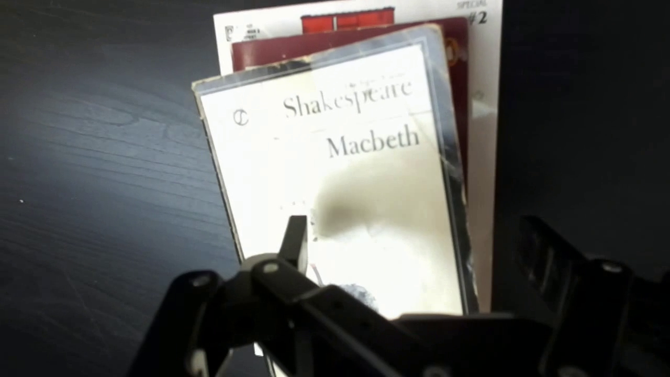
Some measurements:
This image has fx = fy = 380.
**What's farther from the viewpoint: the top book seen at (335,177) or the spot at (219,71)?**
The spot at (219,71).

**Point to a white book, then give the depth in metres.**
(482,157), 0.181m

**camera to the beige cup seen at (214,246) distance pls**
Beige cup not found.

